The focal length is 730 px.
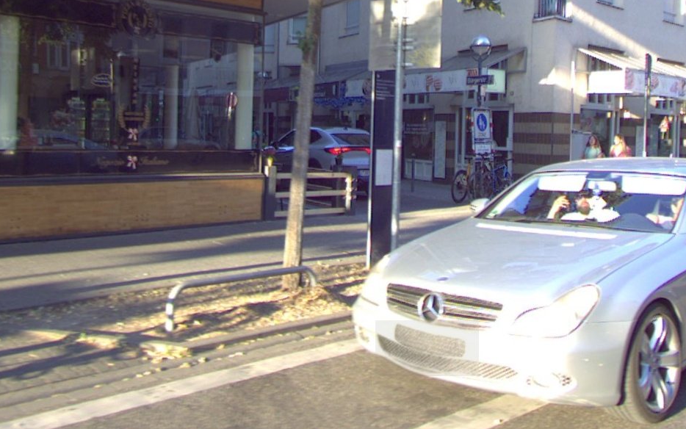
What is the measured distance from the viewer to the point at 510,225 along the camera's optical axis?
5.08m

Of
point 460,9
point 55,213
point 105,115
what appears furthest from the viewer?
point 460,9

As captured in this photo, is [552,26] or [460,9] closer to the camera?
[552,26]

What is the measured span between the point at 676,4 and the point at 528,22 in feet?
23.4

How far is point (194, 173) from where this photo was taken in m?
10.6

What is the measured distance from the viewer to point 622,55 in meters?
18.3

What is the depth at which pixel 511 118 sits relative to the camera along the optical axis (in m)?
19.3

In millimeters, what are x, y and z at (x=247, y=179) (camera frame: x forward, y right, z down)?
(11289, -1512, -527)

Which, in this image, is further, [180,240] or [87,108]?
[87,108]

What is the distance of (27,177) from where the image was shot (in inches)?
349

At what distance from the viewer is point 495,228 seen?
5.08m

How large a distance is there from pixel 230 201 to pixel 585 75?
36.8ft

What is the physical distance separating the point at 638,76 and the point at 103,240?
13.6 m

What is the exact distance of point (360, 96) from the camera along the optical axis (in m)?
24.9

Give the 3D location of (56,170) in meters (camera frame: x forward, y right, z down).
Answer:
(9.10, -3.70, -0.54)

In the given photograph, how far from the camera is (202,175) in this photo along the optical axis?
35.1ft

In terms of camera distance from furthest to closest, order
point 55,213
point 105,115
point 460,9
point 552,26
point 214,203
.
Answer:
point 460,9 > point 105,115 > point 552,26 > point 214,203 > point 55,213

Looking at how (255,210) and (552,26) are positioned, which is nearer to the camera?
(255,210)

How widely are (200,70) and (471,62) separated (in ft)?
22.3

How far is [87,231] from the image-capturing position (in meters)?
9.45

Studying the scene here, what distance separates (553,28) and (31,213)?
43.2 ft

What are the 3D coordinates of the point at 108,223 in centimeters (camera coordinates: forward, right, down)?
(973, -319, 13)

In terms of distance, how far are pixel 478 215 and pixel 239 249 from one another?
166 inches
